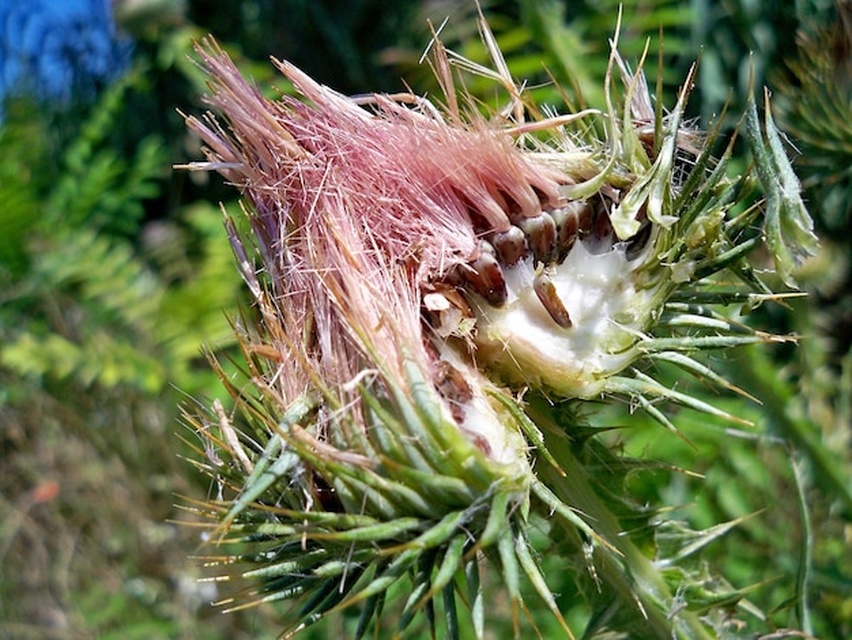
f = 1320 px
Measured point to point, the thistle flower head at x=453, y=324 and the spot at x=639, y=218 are 0.019 m apart.
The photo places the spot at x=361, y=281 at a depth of 0.111 m.
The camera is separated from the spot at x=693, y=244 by 0.116 m.
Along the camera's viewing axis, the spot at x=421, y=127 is 0.115 m out.
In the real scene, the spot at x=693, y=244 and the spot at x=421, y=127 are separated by 0.026 m, point to point.
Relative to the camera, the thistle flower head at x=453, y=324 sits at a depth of 0.113 m.
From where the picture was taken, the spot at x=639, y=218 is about 0.116 m away.
